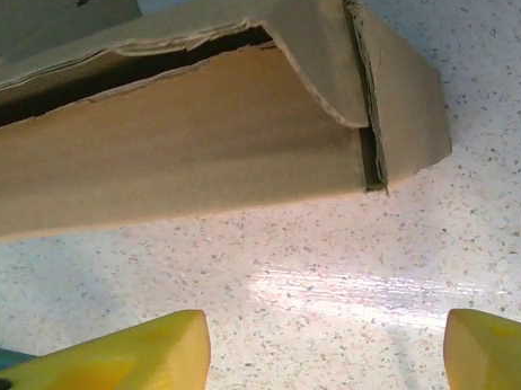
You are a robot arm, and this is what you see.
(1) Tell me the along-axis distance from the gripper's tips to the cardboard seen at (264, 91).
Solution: 4.5 centimeters
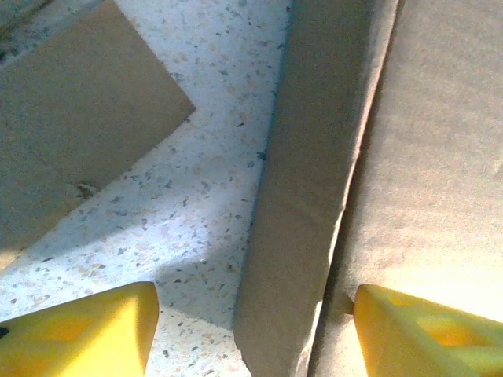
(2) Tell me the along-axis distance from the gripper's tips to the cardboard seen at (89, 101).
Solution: 3.3 centimeters
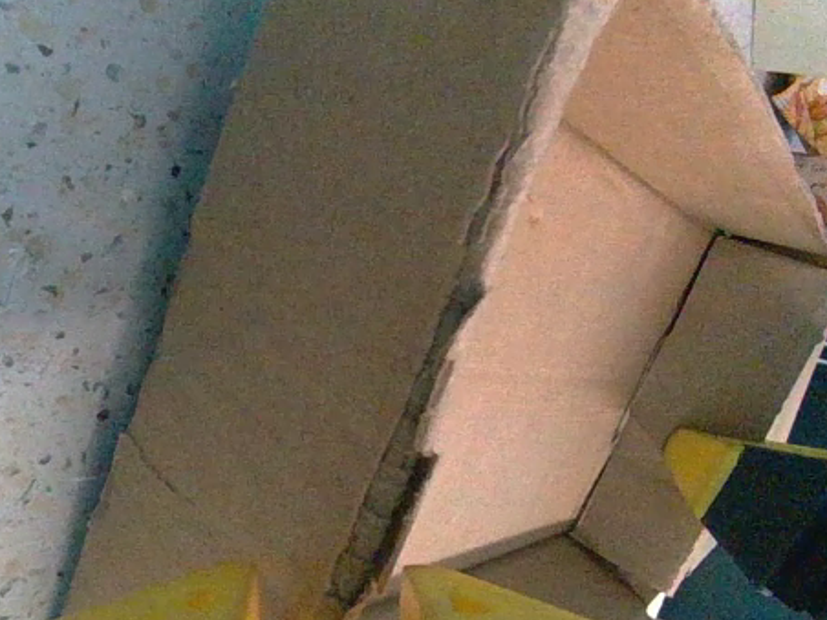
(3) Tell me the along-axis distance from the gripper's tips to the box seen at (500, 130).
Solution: 1.6 centimeters
